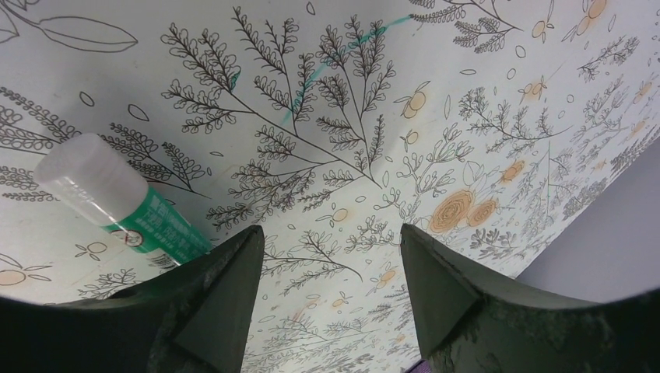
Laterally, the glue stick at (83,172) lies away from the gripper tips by 68 millimetres to the left.
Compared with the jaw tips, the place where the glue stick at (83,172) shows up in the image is higher.
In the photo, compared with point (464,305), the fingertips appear higher.
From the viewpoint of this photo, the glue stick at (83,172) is 92 millimetres away.
